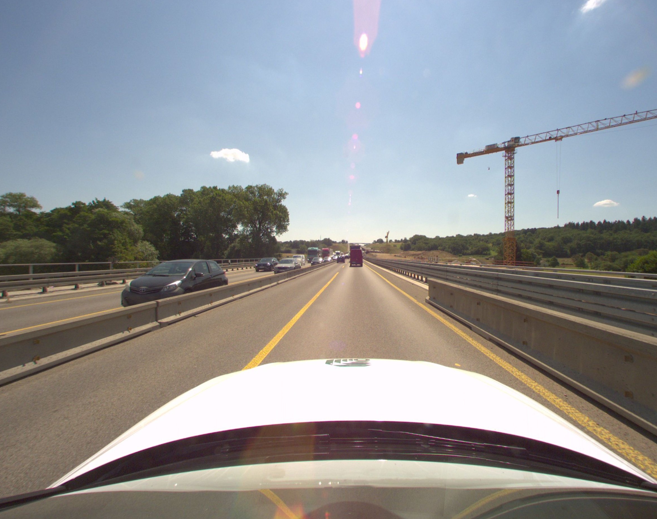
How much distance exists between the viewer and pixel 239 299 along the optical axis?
404 inches

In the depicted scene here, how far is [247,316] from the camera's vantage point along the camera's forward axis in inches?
287

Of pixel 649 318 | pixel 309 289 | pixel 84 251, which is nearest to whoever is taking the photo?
pixel 649 318

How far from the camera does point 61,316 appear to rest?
7.90 meters

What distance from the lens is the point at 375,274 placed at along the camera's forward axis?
22.8 metres

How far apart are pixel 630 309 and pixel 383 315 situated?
4.53 m

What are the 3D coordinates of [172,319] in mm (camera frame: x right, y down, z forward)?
(-3661, 1395, 6695)

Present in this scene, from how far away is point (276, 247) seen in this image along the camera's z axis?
78877 mm

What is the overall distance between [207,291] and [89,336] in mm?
3569

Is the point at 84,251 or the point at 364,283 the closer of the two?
the point at 364,283

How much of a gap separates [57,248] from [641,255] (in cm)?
9738

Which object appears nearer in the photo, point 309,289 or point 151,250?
point 309,289

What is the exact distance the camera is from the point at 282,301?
382 inches

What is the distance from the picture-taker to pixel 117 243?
193 feet

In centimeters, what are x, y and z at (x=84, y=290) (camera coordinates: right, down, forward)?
(-1147, 144, 1362)

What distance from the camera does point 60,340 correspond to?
430 cm

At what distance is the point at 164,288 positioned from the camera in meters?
8.40

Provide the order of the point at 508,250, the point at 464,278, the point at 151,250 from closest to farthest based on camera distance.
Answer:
the point at 464,278, the point at 151,250, the point at 508,250

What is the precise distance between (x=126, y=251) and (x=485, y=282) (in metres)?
75.5

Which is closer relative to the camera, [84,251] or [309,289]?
[309,289]

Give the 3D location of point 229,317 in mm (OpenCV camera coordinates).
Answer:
(-2499, 1479, 7150)

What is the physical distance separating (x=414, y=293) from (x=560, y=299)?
6.30 metres

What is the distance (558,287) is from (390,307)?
4.11 metres
